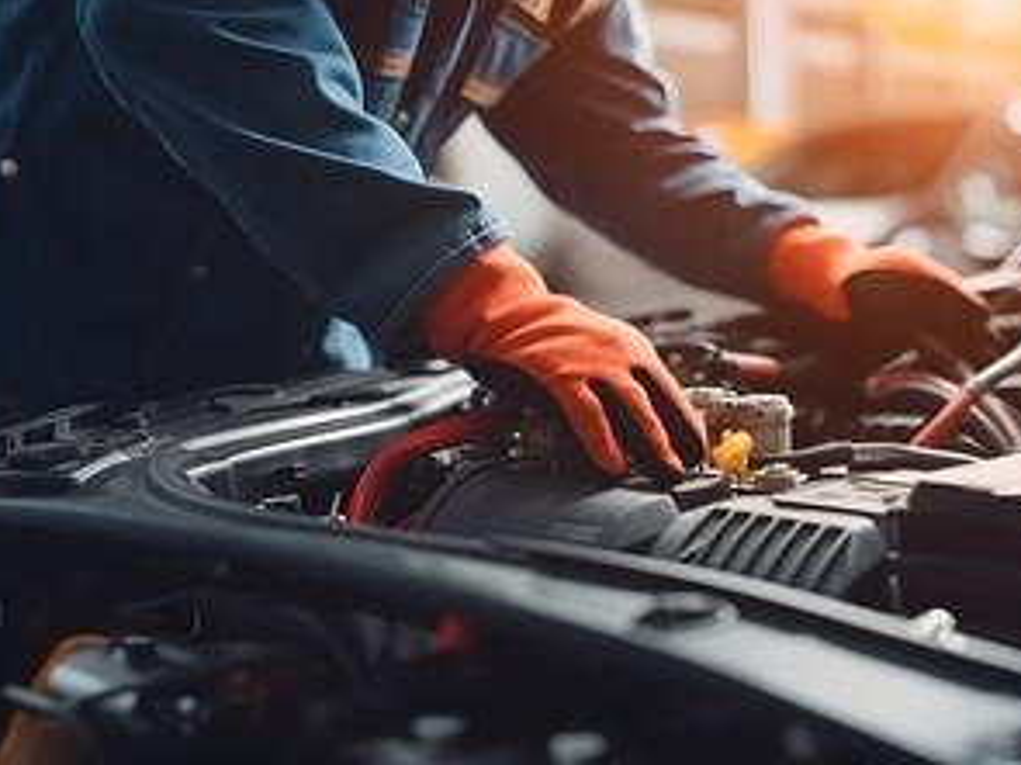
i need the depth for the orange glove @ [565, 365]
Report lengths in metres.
1.77 m, roughly.

